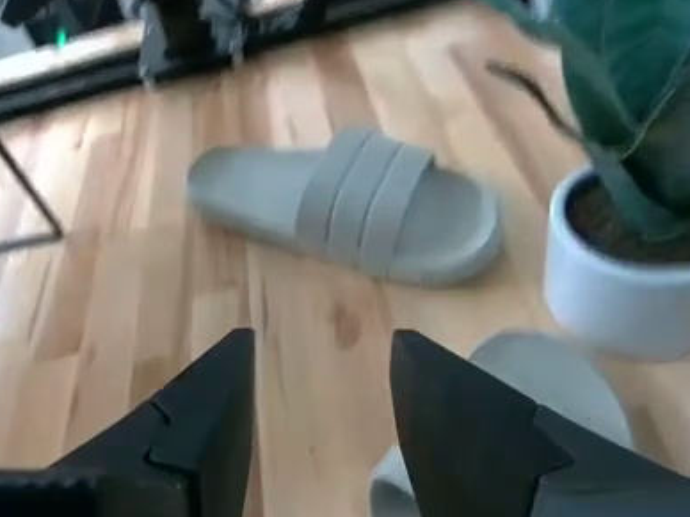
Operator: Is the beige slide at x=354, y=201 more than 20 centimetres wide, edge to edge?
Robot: no
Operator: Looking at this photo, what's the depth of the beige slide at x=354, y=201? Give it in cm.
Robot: roughly 38.9 centimetres
